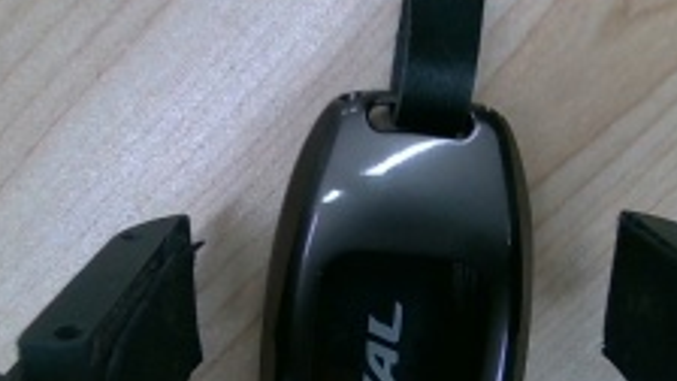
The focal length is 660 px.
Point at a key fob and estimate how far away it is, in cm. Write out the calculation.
Pixel: (400, 270)
Endpoints: (263, 332), (523, 347)
Apparent size = sqrt((523 - 263)^2 + (347 - 332)^2) = 260 px
Actual size ≈ 4.0 cm
Depth = focal length * actual size / apparent size = 660 * 4.0 / 260 = 10.2 cm
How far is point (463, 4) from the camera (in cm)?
10.2
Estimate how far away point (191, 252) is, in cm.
10.5
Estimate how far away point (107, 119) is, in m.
0.113
